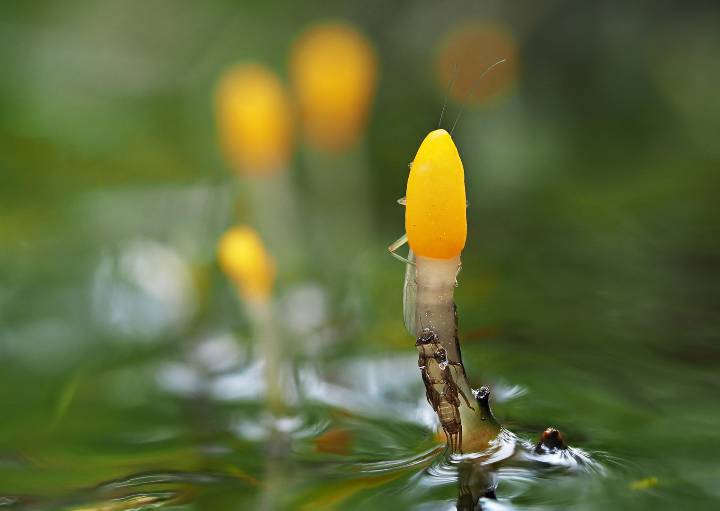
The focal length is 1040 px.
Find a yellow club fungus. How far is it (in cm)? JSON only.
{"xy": [438, 291], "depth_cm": 7.2}
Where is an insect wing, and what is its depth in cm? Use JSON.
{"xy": [410, 295], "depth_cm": 7.5}
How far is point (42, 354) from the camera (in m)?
0.108
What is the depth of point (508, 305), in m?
0.098
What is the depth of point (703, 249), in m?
0.101
